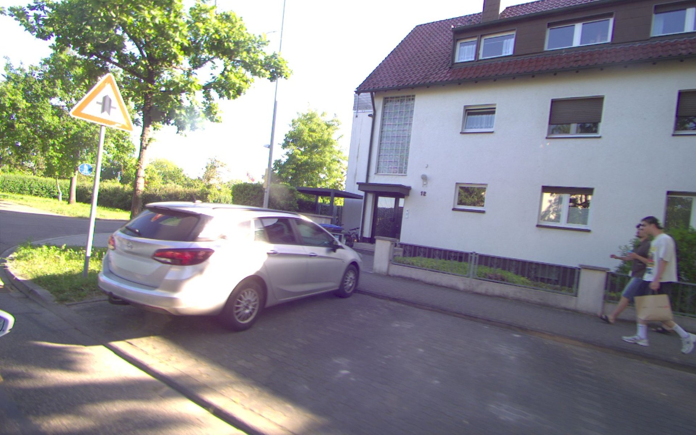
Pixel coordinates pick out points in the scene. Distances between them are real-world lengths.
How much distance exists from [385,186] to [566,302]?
25.5 feet

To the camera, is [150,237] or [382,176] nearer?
[150,237]

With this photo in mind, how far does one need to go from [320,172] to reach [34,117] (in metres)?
20.3

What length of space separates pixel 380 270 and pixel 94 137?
21.4m

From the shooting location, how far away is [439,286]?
331 inches

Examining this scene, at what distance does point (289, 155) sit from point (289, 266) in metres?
32.3

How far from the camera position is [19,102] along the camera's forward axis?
20.1m

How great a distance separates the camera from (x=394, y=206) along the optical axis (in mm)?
14701

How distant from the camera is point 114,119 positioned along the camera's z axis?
17.6 feet

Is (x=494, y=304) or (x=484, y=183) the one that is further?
(x=484, y=183)

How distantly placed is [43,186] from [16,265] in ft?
146

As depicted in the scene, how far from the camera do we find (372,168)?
49.6 feet

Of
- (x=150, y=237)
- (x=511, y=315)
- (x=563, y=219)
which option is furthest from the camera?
(x=563, y=219)

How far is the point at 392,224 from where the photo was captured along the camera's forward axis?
14777 millimetres

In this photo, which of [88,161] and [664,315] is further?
[88,161]

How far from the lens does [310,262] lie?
5461mm

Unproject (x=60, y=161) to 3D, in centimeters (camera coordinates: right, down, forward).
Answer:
(-2088, -455, 2582)

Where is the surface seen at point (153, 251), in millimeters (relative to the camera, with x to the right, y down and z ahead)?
(-2066, 250, 3779)

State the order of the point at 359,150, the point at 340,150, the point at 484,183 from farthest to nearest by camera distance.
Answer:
the point at 340,150
the point at 359,150
the point at 484,183

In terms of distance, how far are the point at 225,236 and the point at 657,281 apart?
5.95m

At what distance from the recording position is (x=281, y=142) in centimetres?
3900

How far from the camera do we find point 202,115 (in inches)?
312

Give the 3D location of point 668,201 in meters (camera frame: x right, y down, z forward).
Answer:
(9.20, -0.72, 10.32)
